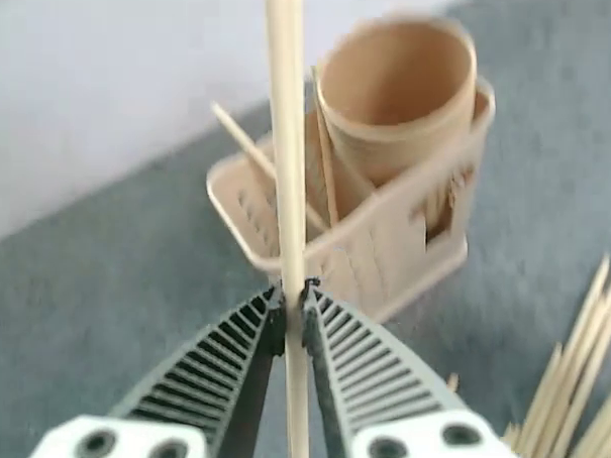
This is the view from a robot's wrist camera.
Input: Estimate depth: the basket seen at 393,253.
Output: Close to 26.9 cm.
